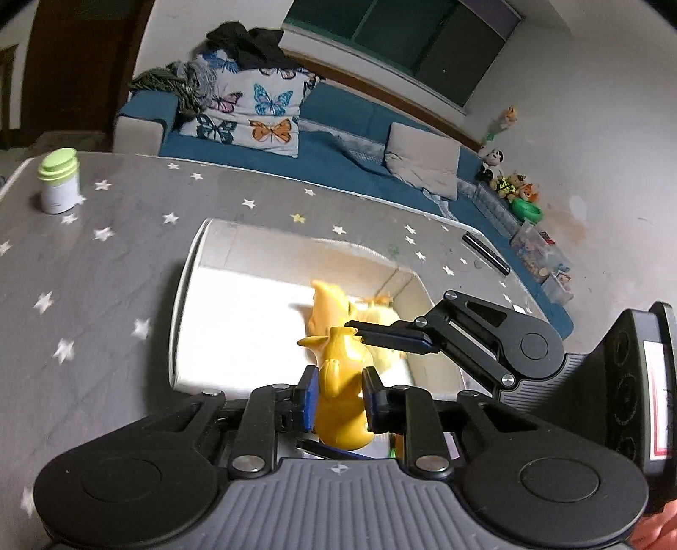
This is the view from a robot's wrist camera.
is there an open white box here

yes

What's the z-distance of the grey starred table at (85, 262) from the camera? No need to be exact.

27 centimetres

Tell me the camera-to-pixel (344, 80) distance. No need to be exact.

182 centimetres

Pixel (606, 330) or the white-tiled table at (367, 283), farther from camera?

white-tiled table not visible

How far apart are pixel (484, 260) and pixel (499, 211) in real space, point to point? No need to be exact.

170 centimetres

